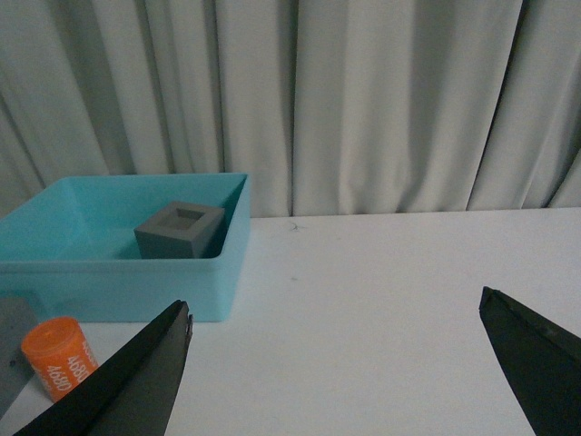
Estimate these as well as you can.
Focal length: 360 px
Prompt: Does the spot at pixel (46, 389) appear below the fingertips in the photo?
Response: Yes.

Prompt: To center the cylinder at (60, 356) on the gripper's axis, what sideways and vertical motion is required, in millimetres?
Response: The alignment correction needed for the cylinder at (60, 356) in the gripper's frame is 217 mm left and 198 mm down.

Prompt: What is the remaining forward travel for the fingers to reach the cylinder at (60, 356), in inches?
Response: To be level with the cylinder at (60, 356), the gripper must still advance 6 in.

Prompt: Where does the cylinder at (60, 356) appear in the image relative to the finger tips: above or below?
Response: In the image, the cylinder at (60, 356) is below the finger tips.

